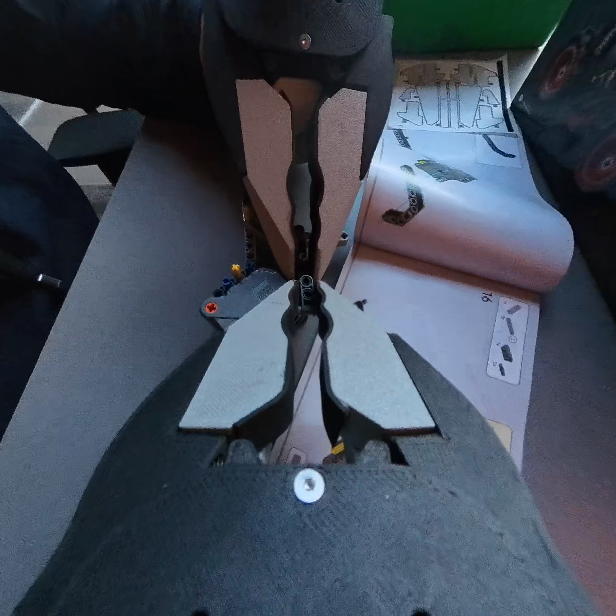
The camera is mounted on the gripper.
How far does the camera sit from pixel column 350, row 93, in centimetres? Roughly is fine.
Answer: approximately 13cm
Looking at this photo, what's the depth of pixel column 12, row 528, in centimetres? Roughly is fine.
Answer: approximately 14cm
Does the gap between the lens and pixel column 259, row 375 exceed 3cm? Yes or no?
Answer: yes
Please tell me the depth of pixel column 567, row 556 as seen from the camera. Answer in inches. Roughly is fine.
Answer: approximately 5in
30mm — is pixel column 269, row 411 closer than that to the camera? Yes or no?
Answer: no
